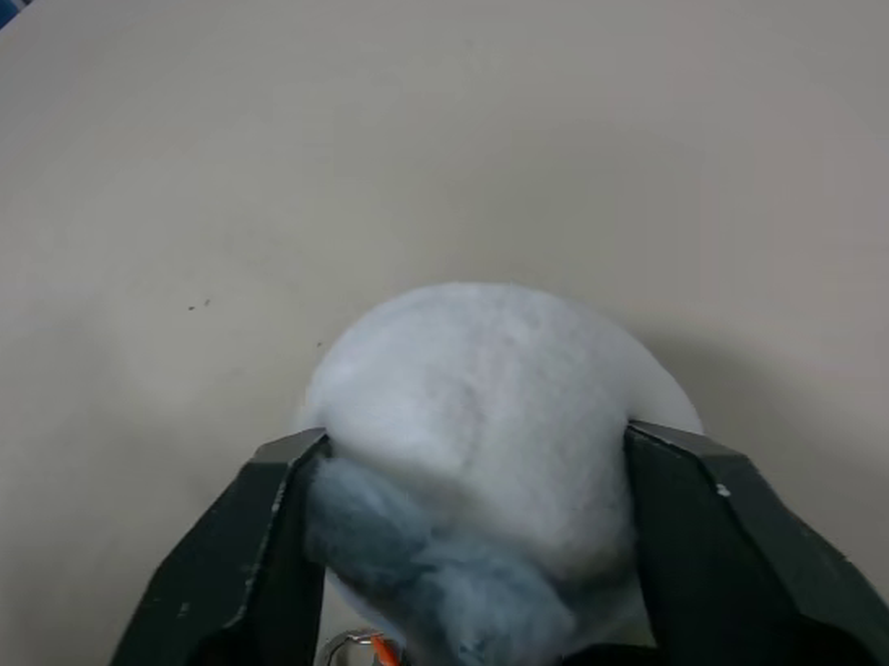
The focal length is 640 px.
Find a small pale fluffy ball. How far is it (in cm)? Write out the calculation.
Location: (480, 398)
Edges: (353, 326), (625, 603)
Span in pixels = sqrt((625 - 353)**2 + (603 - 326)**2) = 388 px
True span ~ 5.7 cm
Distance from the camera = focal length * true span / span in pixels = 640 * 5.7 / 388 = 9.4 cm
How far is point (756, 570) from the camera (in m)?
0.064
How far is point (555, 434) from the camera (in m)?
0.085
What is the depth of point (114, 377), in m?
0.218
